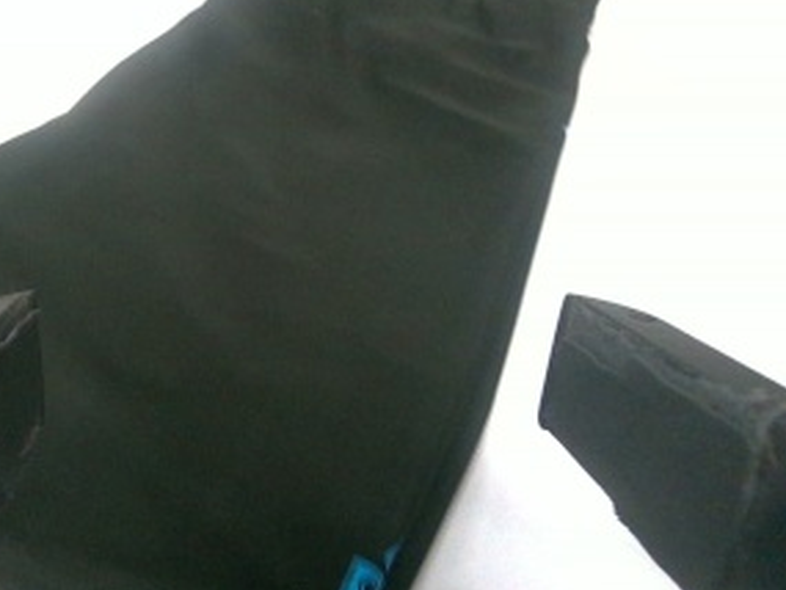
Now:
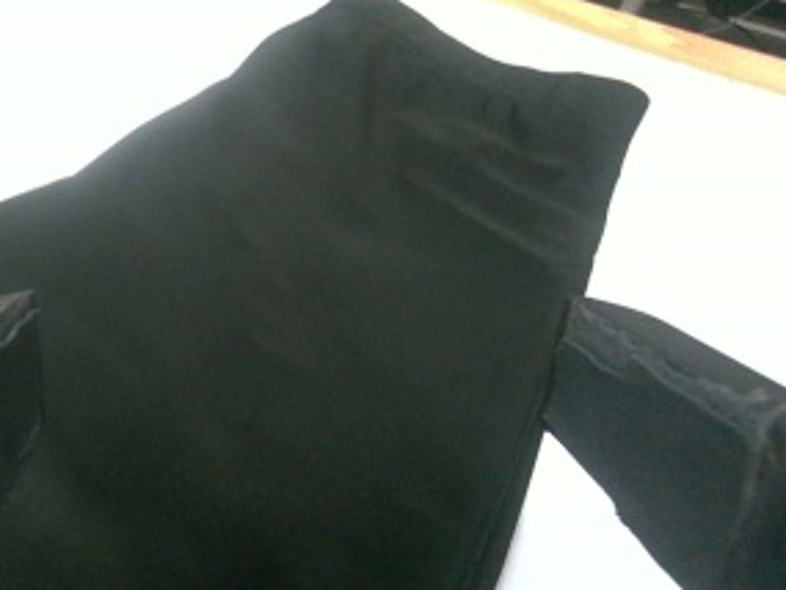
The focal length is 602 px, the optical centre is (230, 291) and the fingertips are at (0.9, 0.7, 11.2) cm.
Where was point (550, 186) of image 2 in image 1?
[518, 68]
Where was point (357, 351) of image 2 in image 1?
[343, 239]
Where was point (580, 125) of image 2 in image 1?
[544, 5]
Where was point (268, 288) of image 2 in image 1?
[257, 192]
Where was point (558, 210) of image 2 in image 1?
[528, 90]
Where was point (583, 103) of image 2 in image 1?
out of view
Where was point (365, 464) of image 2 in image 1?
[360, 335]
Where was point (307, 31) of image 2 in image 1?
out of view
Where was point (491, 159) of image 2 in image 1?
[459, 50]
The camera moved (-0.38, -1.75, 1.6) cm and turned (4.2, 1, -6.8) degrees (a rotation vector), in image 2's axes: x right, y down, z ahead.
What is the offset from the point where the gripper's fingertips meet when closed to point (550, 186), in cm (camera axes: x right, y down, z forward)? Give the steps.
Same point in image 1: (518, 68)
Lens distortion: small
Without the rotation = (518, 68) rotated by (-4.2, -1, 6.8) degrees = (520, 152)
Disparity in y = 152 − 186 = -34 px
Pixels from centre = 152 − 291 = -139 px
Depth = (focal length × move down − pixels from centre × move ahead) / disparity = (602 × (-1.75) − (-139) × 1.6) / (-34) = (-1053.5 − (-222.4)) / (-34) = -831.1 / (-34) = 24.4 cm
Right of the camera = (x − centre x) × depth / focal length = (550 − 230) × 24.4 / 602 = 13.0 cm
Down from the camera = (y − centre y) × depth / focal length = (186 − 291) × 24.4 / 602 = -4.3 cm
From the fingertips = (right, down, depth) − fingertips = (13.0, -4.3, 24.4) − (0.9, 0.7, 11.2) = (12.1, -5.0, 13.2) cm
Between the fingers? no
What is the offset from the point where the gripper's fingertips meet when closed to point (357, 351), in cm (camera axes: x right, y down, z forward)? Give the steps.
Same point in image 1: (343, 239)
Lens distortion: small
Without the rotation = (343, 239) rotated by (-4.2, -1, 6.8) degrees = (335, 296)
Disparity in y = 296 − 351 = -55 px
Pixels from centre = 296 − 291 = 5 px
Depth = (focal length × move down − pixels from centre × move ahead) / disparity = (602 × (-1.75) − 5 × 1.6) / (-55) = (-1053.5 − 8) / (-55) = -1061.5 / (-55) = 19.3 cm
Right of the camera = (x − centre x) × depth / focal length = (357 − 230) × 19.3 / 602 = 4.1 cm
Down from the camera = (y − centre y) × depth / focal length = (351 − 291) × 19.3 / 602 = 1.9 cm
From the fingertips = (right, down, depth) − fingertips = (4.1, 1.9, 19.3) − (0.9, 0.7, 11.2) = (3.2, 1.2, 8.1) cm
Between the fingers? no
